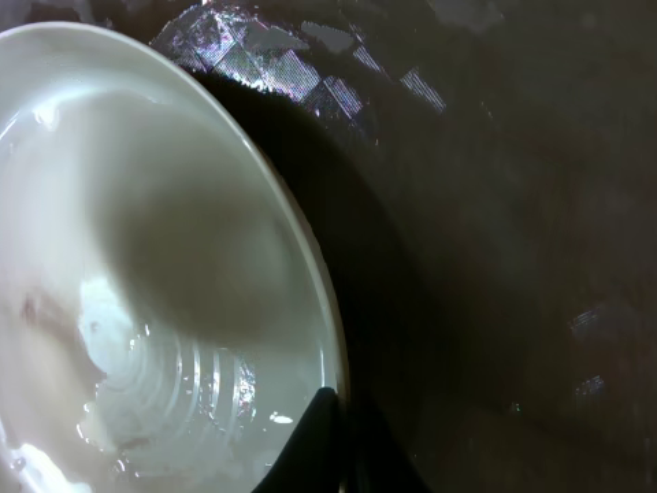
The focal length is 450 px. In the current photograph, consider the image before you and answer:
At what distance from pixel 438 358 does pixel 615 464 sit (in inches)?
1.64

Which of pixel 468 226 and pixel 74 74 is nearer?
pixel 468 226

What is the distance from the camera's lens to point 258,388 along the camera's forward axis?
0.119m

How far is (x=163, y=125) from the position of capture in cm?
12.2

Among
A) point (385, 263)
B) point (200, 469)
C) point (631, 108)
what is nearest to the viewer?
point (631, 108)

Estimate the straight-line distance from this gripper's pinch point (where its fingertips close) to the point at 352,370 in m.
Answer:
0.019

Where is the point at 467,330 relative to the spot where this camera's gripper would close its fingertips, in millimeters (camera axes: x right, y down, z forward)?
(29, -15, 6)

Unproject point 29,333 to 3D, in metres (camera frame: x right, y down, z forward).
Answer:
(-0.106, 0.031, 0.160)

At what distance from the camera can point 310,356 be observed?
4.35 inches

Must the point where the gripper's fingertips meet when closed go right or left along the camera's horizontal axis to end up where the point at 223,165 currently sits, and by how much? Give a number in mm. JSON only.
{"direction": "left", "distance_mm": 30}

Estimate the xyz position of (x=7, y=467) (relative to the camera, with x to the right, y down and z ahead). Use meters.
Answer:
(-0.114, 0.079, 0.161)

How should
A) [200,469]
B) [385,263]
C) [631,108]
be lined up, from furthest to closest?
[200,469], [385,263], [631,108]

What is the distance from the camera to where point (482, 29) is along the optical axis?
9.2 centimetres

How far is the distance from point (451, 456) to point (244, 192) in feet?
0.270

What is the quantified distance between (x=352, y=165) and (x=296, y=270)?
0.095ft

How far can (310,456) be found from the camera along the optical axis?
0.064 meters

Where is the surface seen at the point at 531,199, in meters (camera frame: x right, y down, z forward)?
(0.043, -0.010, 0.092)

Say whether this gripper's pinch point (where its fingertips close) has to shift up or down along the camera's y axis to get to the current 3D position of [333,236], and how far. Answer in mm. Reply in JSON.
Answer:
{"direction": "up", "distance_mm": 37}

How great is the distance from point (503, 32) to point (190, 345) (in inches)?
4.37

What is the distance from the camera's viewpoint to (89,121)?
13.5 cm

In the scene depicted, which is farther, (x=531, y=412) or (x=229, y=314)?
(x=229, y=314)

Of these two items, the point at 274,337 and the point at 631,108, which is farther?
the point at 274,337

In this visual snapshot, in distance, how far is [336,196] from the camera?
11.0 centimetres

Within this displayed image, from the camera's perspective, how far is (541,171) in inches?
3.55

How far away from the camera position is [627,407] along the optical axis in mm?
88

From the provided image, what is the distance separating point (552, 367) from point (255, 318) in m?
0.072

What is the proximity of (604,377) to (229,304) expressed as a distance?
9.0 centimetres
